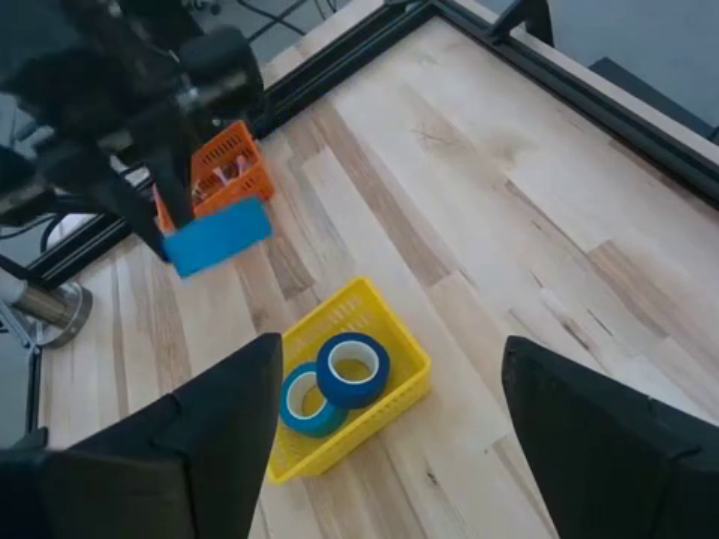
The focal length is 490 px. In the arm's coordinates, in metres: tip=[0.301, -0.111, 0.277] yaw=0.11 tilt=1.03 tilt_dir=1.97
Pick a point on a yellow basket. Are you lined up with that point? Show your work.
Yellow basket: at (355, 312)
Where the gripper would land, going straight down: (543, 523)
Gap right in the picture ≈ -0.123 m
Gap up in the picture ≈ 0.177 m
Picture right, in the arm's axes = (cos(yaw), sin(yaw)) = (cos(0.11), sin(0.11)) = (0.994, 0.110)
Picture up, in the arm's axes = (-sin(yaw), cos(yaw)) = (-0.110, 0.994)
Move = gap right × picture right + gap up × picture up = -0.123 × (0.994, 0.110) + 0.177 × (-0.110, 0.994) = (-0.142, 0.162) m
Target = tip + move = (0.301, -0.111) + (-0.142, 0.162) = (0.159, 0.051) m
Distance to move = √((-0.142)² + 0.162²) = 0.215 m
Lined up (within 0.02 m)? 0.215 ≥ 0.02, so no
